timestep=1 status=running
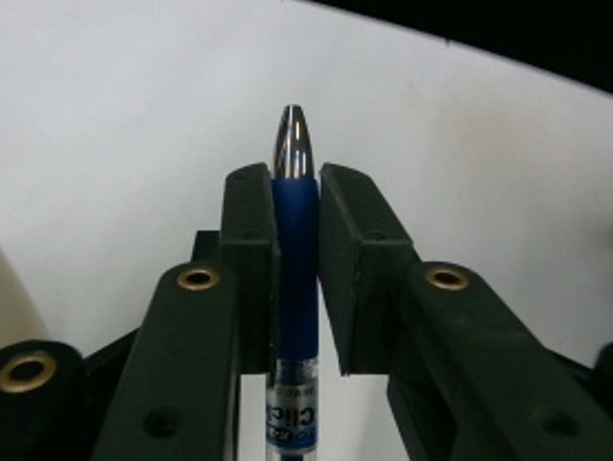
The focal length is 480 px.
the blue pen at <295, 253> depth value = 10 cm
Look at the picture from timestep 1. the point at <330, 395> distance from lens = 18 cm
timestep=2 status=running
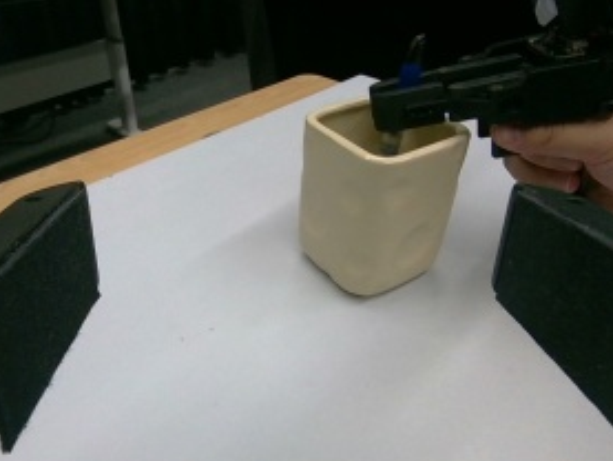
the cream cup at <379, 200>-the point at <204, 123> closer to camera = the cream cup at <379, 200>
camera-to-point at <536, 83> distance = 26 cm
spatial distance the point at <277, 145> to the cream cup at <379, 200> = 25 cm
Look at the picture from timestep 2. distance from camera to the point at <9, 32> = 177 cm
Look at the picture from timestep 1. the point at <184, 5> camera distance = 33 cm
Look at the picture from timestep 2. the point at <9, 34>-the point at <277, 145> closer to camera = the point at <277, 145>
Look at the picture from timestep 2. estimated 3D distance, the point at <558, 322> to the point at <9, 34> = 221 cm
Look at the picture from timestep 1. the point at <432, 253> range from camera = 23 cm
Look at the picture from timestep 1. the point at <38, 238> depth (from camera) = 20 cm
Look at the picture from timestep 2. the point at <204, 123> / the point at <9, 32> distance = 170 cm
